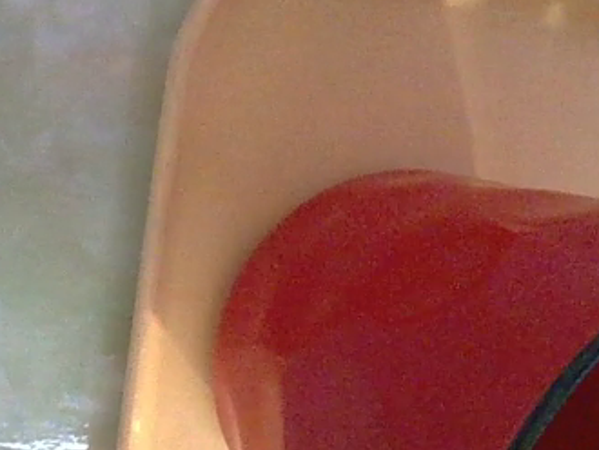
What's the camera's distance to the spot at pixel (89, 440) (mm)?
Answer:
149 millimetres
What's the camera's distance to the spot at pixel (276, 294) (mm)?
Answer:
137 millimetres
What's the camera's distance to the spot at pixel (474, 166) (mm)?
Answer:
174 millimetres
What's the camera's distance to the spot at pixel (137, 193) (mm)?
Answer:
142 millimetres
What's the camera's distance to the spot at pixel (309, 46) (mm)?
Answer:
148 millimetres
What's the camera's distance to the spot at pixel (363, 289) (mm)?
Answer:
117 millimetres
